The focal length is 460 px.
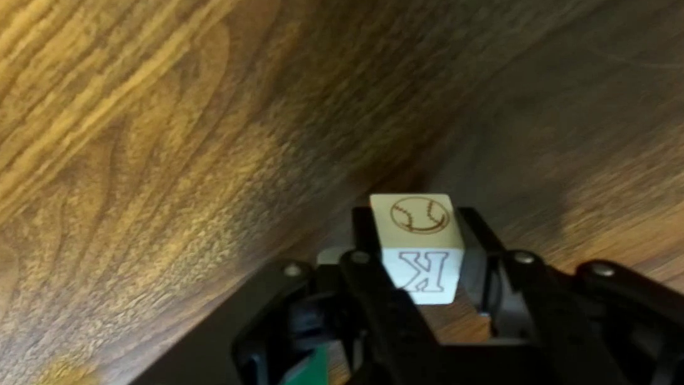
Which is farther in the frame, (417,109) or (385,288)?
(417,109)

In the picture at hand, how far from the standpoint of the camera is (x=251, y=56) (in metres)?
0.157

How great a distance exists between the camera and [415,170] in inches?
7.32

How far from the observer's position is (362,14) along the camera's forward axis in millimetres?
152

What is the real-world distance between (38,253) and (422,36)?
182 mm

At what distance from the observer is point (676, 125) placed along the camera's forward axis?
0.183 metres

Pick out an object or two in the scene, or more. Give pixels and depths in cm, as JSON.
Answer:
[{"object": "green block", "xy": [306, 384], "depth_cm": 20.4}, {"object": "white letter cube", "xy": [420, 246], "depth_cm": 15.2}]

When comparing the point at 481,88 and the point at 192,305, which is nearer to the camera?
the point at 481,88

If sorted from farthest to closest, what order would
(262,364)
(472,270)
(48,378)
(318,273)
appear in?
(48,378) → (472,270) → (318,273) → (262,364)

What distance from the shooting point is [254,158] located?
7.03 inches

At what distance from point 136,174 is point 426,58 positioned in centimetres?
11.9

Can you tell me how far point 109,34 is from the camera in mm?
150

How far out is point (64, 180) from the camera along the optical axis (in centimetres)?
17.8

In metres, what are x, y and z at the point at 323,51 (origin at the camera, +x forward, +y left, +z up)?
(0.158, 0.006, 0.049)

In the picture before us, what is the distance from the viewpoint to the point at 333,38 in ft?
0.512

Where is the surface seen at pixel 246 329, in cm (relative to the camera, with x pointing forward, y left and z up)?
(9.6, 2.0, -2.9)

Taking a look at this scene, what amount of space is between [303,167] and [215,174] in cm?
3.5

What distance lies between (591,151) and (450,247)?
8.1cm
